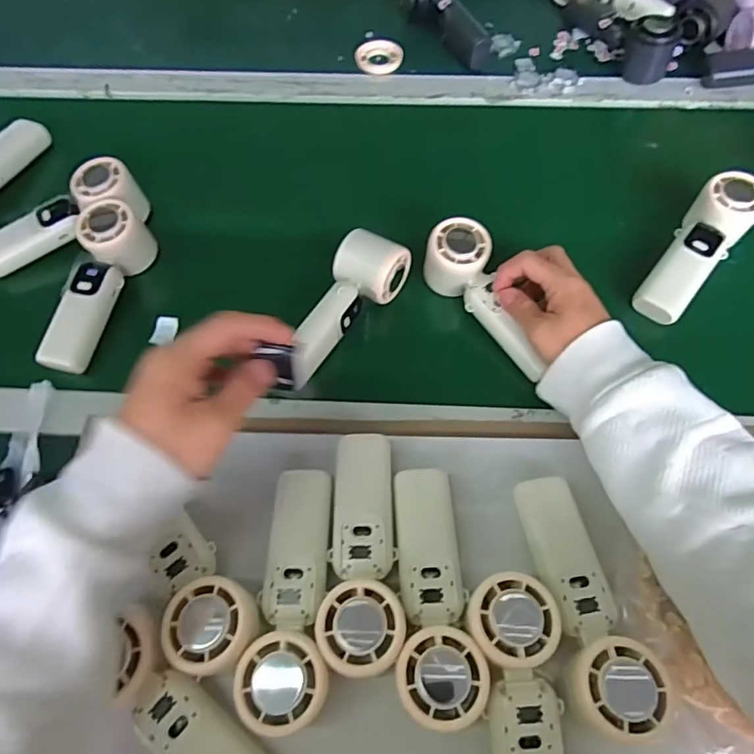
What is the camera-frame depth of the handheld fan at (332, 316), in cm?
46.7
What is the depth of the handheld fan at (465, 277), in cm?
48.3
